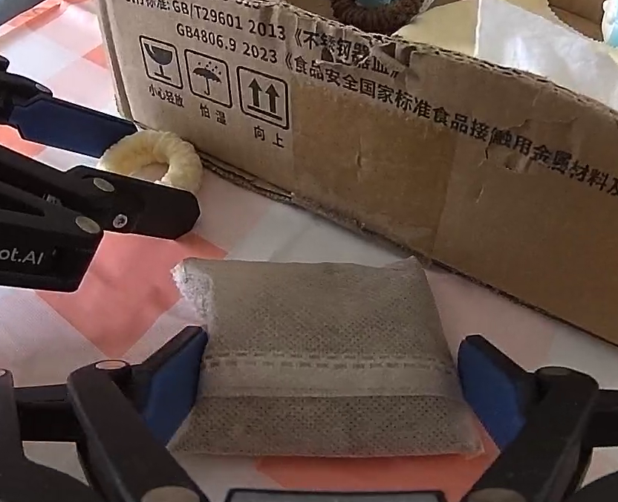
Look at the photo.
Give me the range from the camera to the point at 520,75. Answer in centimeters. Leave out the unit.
12.3
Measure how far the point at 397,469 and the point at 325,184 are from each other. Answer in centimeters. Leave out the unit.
9.9
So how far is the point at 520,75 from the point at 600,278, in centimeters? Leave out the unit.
6.6
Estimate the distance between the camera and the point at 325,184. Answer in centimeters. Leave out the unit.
18.9
